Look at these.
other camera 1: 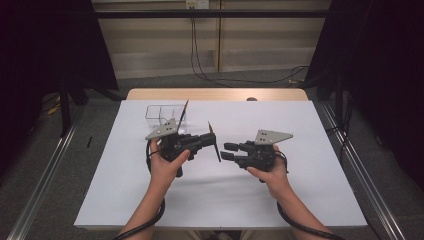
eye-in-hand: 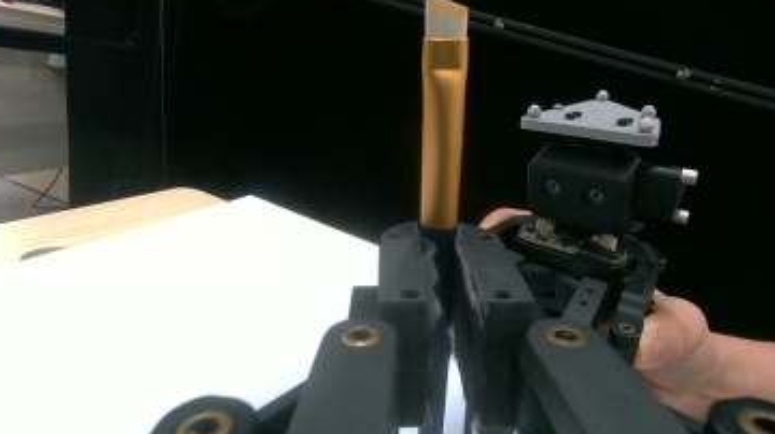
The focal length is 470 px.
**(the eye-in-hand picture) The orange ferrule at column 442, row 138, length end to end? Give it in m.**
0.038 meters.

